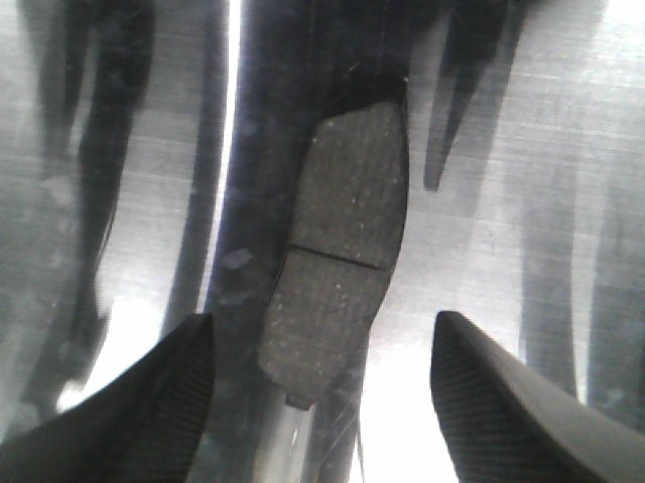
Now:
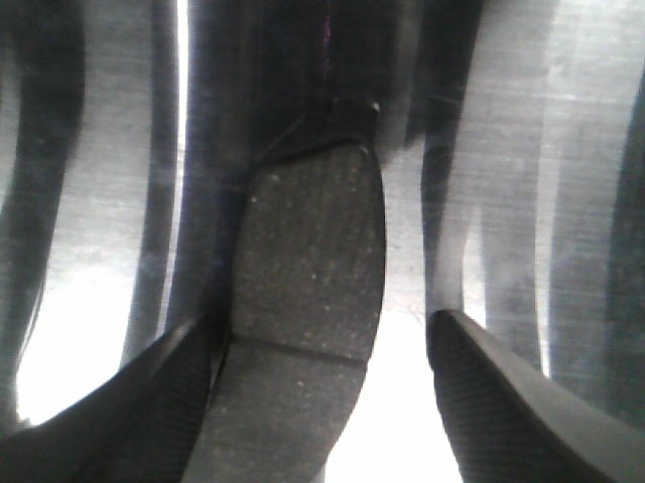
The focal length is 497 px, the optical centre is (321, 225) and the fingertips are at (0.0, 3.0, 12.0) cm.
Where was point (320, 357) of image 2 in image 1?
[354, 265]
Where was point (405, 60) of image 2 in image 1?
[432, 47]
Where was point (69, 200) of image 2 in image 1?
[136, 140]
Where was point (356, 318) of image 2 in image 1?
[383, 234]
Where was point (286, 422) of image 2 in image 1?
[326, 318]
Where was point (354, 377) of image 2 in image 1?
[379, 283]
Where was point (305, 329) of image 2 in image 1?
[345, 242]
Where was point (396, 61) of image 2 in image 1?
[424, 47]
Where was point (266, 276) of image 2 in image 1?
[319, 199]
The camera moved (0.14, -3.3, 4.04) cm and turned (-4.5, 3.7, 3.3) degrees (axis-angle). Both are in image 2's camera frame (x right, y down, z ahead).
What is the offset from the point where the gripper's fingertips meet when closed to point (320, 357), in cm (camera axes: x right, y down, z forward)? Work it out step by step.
Same point in image 1: (354, 265)
Lens distortion: small
Without the rotation = (354, 265) rotated by (4.5, -3.7, -3.3) degrees = (323, 225)
Disparity in y = 225 - 357 = -132 px
Pixels from centre = 225 - 225 = 0 px
Depth = (focal length · move down - pixels from centre · move ahead) / disparity = (497 · (-3.3) - 0 · 4.04) / (-132) = (-1640.1 - 0) / (-132) = -1640.1 / (-132) = 12.4 cm
Right of the camera = (x - centre x) · depth / focal length = (320 - 321) · 12.4 / 497 = 0.0 cm
Down from the camera = (y - centre y) · depth / focal length = (357 - 225) · 12.4 / 497 = 3.3 cm
Offset = (right, down, depth) - fingertips = (0.0, 3.3, 12.4) - (0.0, 3.0, 12.0) = (0.0, 0.3, 0.4) cm
Is that point where the fingertips would close? yes
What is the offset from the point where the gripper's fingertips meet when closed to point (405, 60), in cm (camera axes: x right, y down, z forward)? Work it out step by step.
Same point in image 1: (432, 47)
Lens distortion: small
Without the rotation = (432, 47) rotated by (4.5, -3.7, -3.3) degrees = (390, -1)
Disparity in y = -1 - 60 = -61 px
Pixels from centre = -1 - 225 = -226 px
Depth = (focal length · move down - pixels from centre · move ahead) / disparity = (497 · (-3.3) - (-226) · 4.04) / (-61) = (-1640.1 - (-913.04)) / (-61) = -727.06 / (-61) = 11.9 cm
Right of the camera = (x - centre x) · depth / focal length = (405 - 321) · 11.9 / 497 = 2.0 cm
Down from the camera = (y - centre y) · depth / focal length = (60 - 225) · 11.9 / 497 = -4.0 cm
Offset = (right, down, depth) - fingertips = (2.0, -4.0, 11.9) - (0.0, 3.0, 12.0) = (2.0, -7.0, -0.1) cm
Is that point where the fingertips would close? no
